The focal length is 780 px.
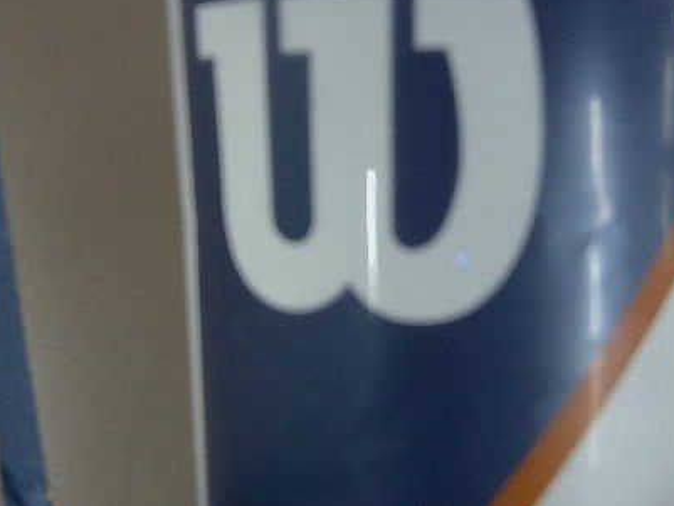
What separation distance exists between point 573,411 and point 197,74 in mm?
53

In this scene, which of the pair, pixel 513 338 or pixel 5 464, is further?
pixel 5 464

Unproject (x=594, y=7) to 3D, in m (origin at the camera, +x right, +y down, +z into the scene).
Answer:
(0.025, -0.024, 0.074)

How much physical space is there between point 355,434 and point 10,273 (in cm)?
11.7

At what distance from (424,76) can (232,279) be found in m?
0.030

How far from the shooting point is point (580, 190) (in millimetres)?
77

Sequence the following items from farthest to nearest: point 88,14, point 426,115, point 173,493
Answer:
1. point 173,493
2. point 88,14
3. point 426,115

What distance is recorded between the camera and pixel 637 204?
8.0cm

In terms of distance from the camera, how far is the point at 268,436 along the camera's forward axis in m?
0.084

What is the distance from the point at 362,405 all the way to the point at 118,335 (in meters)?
0.108

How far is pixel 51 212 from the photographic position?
16.9 cm

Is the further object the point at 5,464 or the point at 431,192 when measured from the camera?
the point at 5,464

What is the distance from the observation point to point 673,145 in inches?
3.16

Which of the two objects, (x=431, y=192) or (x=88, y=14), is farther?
(x=88, y=14)

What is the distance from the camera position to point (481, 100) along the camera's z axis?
73mm

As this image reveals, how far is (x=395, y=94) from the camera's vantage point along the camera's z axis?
7.4 centimetres

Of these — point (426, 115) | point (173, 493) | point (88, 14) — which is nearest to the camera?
point (426, 115)

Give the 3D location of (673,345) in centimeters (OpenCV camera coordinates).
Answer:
(3.8, 1.0, 8.6)

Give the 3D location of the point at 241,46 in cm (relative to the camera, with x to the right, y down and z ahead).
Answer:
(-1.0, -2.1, 8.0)

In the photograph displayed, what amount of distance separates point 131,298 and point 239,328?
0.309 feet

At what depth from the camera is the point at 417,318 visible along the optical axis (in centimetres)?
7.6

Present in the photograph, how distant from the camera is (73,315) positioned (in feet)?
0.568
